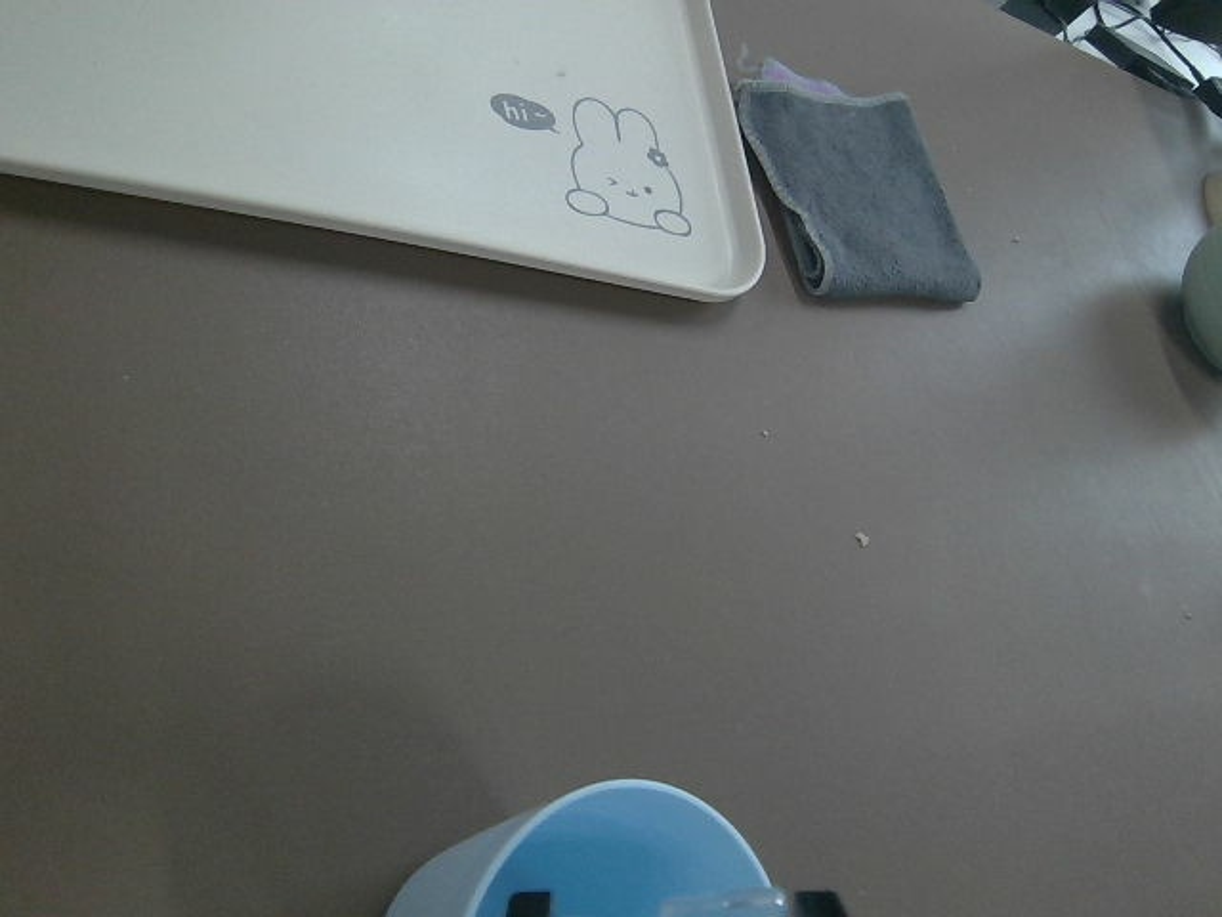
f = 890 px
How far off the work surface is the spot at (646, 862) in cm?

5.4

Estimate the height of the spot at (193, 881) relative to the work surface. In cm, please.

0.0

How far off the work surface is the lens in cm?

25.1

